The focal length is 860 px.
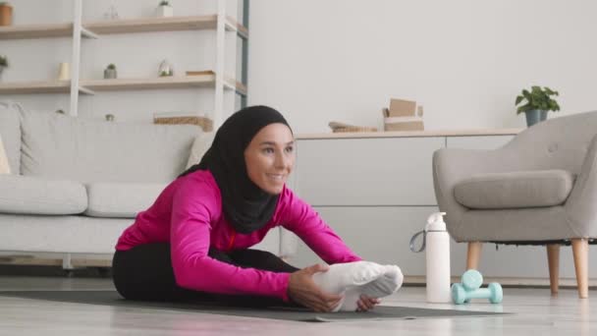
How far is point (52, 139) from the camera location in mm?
4578

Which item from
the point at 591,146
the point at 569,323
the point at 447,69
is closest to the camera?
the point at 569,323

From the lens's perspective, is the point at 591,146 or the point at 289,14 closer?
the point at 591,146

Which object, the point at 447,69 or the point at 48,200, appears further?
the point at 447,69

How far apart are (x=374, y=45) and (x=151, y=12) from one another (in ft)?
5.11

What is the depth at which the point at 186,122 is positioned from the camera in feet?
17.9

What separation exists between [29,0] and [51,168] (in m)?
2.08

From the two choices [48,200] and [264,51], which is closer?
[48,200]

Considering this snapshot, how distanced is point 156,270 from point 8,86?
3.89m

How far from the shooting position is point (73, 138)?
4637mm

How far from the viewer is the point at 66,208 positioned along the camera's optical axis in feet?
12.3

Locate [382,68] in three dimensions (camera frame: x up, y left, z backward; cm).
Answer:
(64, -54, -552)

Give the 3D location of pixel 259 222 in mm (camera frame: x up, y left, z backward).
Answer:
(-143, 102, -2256)

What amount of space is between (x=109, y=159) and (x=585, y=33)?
291 cm

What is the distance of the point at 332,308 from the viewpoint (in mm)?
1948

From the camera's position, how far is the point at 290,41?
18.7 ft

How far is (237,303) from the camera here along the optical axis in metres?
2.22

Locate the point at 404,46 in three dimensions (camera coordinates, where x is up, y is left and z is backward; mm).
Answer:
(776, -675, -5496)

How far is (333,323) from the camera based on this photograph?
1.75 metres

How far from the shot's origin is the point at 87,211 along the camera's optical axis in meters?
3.87

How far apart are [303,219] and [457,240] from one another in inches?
62.2

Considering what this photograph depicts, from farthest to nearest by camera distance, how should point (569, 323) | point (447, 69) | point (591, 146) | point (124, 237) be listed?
point (447, 69) > point (591, 146) > point (124, 237) > point (569, 323)

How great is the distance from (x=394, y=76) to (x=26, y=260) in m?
2.62
